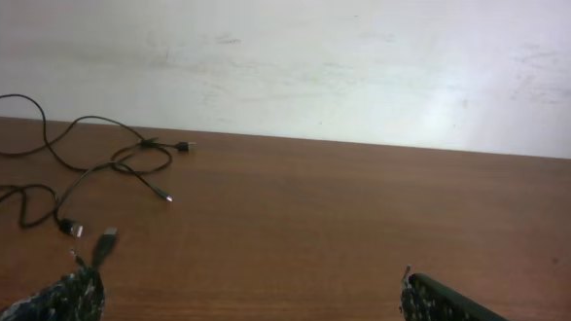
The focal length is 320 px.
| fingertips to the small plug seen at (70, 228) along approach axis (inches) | 8.5 |
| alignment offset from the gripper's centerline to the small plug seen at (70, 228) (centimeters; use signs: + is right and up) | [-21.1, -13.3] |
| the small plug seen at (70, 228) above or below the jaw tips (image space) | above |
